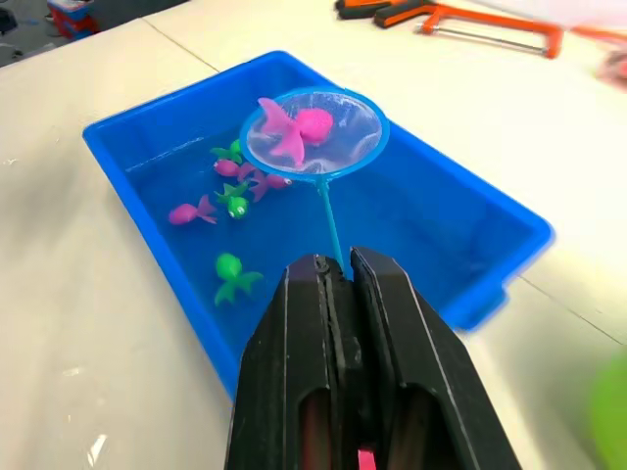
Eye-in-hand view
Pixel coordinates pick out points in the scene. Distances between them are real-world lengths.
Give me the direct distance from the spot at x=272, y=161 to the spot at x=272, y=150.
0.7 cm
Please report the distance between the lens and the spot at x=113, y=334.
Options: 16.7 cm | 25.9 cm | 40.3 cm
25.9 cm
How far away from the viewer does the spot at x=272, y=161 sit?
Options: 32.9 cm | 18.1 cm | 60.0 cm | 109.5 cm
18.1 cm
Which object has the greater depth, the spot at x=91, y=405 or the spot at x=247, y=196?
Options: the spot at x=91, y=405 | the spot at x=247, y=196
the spot at x=247, y=196
